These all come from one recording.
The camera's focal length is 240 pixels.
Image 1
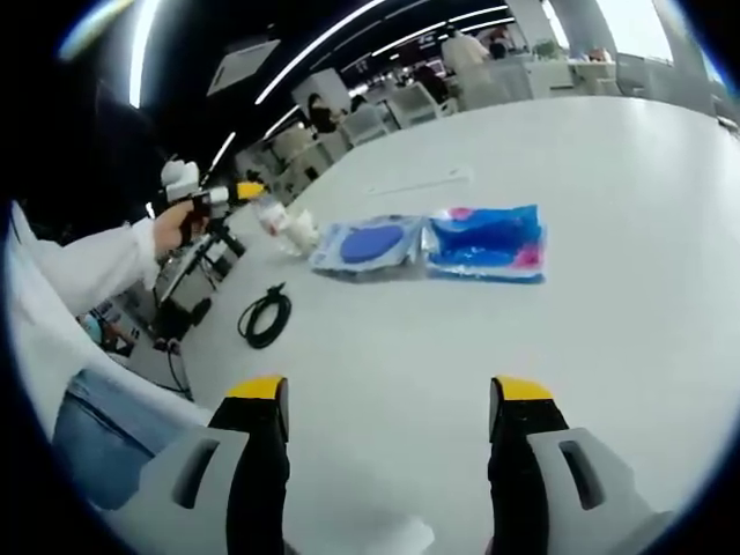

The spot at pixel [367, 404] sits 19.5 centimeters from the camera.
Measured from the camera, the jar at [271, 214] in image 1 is 43.0 centimeters away.
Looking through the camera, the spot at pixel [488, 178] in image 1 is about 35.4 centimeters away.
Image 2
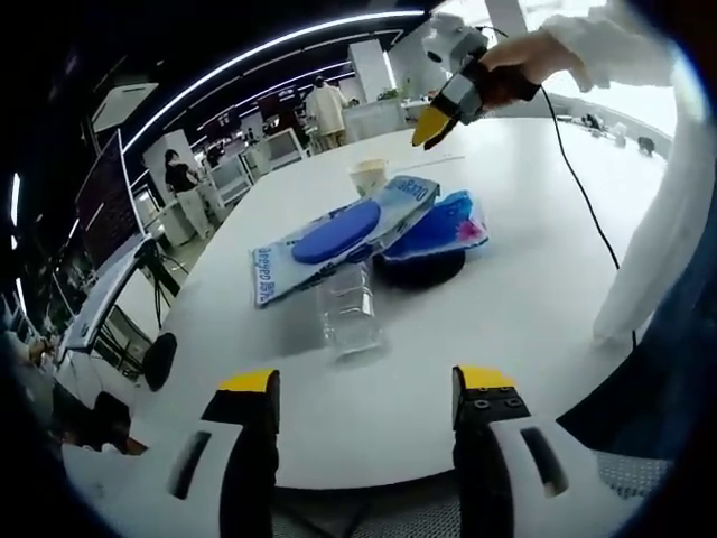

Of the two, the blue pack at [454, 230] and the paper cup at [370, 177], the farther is the paper cup.
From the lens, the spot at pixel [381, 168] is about 35.4 centimeters away.
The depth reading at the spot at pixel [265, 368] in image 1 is 29.3 centimeters.
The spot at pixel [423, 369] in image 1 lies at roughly 19.5 centimeters from the camera.
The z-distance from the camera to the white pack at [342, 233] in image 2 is 23.7 centimeters.
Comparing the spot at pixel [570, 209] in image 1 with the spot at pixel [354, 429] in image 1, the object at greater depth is the spot at pixel [570, 209] in image 1.
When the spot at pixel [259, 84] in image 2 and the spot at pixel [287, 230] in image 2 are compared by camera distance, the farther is the spot at pixel [259, 84] in image 2.
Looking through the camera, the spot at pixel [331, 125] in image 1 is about 317.7 centimeters away.
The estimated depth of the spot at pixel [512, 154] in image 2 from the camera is 49.8 centimeters.
